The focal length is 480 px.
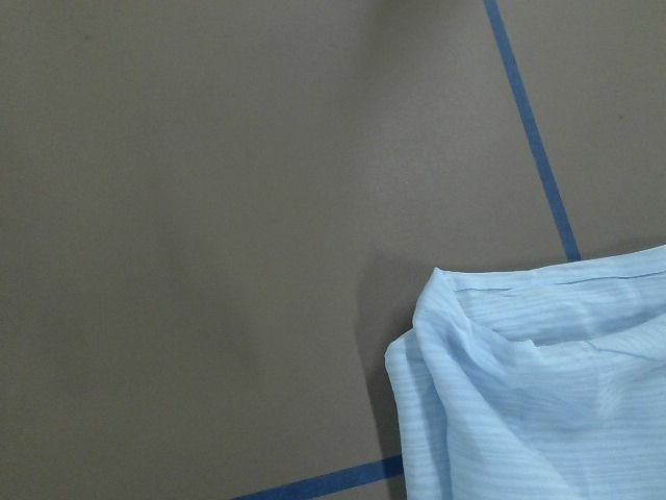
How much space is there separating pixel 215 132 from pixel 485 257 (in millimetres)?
186

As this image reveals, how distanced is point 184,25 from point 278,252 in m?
0.164

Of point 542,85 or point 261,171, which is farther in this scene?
point 542,85

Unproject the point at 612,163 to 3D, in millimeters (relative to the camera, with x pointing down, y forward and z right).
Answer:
(-63, 340, 196)

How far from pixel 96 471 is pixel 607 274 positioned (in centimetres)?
31.8

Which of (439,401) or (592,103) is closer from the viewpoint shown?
(439,401)

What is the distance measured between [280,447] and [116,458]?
84mm

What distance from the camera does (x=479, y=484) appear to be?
23.6cm

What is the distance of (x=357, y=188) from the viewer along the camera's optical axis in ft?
1.002

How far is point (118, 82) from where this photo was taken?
11.76 inches

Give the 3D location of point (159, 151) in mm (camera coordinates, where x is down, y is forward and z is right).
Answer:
(-61, 292, -105)

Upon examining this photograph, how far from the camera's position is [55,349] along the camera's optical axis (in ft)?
0.839

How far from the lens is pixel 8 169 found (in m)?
0.276

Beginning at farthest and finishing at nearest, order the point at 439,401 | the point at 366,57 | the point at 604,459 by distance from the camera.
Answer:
the point at 366,57 > the point at 604,459 > the point at 439,401

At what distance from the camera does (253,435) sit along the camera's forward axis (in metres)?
0.259

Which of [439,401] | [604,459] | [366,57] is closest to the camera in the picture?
[439,401]

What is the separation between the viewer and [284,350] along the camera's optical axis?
10.76 inches

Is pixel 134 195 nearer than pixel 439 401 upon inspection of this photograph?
No

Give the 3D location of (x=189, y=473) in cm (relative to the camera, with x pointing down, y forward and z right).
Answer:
(11.4, 25.0, -7.4)

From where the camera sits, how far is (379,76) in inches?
12.91

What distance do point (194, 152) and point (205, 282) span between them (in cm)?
8.1

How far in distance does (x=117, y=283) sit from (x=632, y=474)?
0.310m

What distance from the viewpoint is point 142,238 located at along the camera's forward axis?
0.277 metres
